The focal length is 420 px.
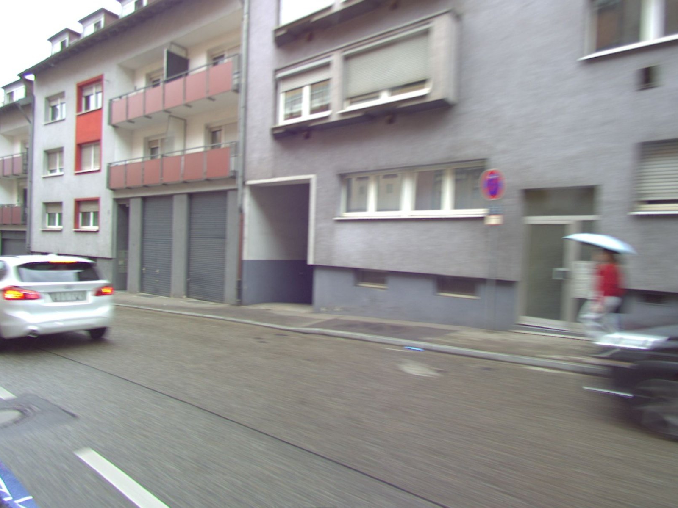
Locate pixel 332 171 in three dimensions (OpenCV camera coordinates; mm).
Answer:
(-196, -2149, 11330)

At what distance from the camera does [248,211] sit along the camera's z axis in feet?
44.5

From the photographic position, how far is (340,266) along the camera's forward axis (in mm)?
11299

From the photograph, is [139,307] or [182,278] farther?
[182,278]

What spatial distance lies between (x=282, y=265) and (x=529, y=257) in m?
8.61

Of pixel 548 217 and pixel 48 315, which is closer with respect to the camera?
pixel 48 315

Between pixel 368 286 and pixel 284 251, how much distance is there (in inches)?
196

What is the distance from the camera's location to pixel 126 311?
22.6 feet

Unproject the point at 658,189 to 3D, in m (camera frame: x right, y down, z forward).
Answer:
(5.35, -1.06, 7.28)

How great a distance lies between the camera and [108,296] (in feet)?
22.0

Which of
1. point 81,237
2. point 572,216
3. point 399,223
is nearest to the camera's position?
point 572,216

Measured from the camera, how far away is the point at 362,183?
37.7 feet

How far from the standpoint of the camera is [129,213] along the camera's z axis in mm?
17726

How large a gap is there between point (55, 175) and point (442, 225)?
71.5ft

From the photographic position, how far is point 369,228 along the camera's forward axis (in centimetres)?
1063

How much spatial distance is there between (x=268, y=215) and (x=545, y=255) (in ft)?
28.9

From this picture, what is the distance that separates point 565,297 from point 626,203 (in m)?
1.89

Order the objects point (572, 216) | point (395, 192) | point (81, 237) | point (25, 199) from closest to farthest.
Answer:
point (572, 216), point (395, 192), point (81, 237), point (25, 199)

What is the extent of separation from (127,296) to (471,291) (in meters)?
6.84

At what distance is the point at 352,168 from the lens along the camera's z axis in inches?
431

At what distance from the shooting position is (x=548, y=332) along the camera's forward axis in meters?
8.17

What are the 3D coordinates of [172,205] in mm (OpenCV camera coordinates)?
(-6542, -1825, 16323)

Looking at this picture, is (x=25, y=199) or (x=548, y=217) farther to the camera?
(x=25, y=199)
